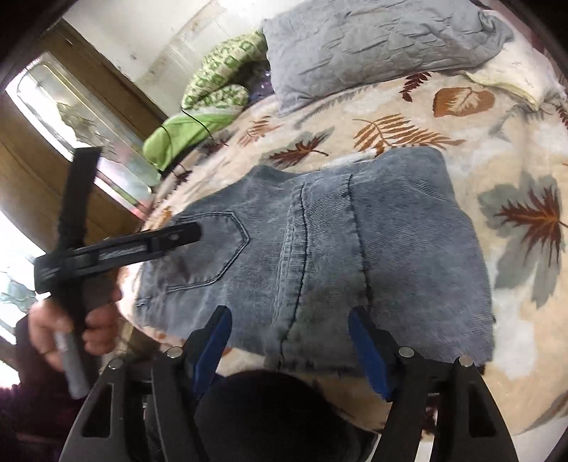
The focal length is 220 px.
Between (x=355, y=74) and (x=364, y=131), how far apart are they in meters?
0.209

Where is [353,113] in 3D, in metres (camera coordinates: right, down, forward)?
(0.118, -0.249, 0.328)

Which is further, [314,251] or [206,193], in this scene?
[206,193]

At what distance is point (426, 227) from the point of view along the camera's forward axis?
13.1 centimetres

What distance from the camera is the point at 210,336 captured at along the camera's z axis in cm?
8.7

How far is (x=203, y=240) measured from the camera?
270 mm

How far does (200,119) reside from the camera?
559 mm

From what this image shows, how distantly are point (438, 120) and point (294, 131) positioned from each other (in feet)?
0.911

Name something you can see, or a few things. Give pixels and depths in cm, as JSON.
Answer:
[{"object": "pants", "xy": [319, 248], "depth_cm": 18.0}]

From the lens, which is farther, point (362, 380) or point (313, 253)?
point (313, 253)

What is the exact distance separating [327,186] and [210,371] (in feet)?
0.548

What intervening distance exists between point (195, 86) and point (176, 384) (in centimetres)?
80.3

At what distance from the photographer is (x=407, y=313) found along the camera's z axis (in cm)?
12.2

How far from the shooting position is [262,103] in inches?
22.68

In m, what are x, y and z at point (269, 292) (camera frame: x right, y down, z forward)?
(-0.017, 0.039, 0.199)

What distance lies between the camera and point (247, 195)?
11.33 inches

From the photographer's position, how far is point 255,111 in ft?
1.900

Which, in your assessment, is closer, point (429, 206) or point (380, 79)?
point (429, 206)
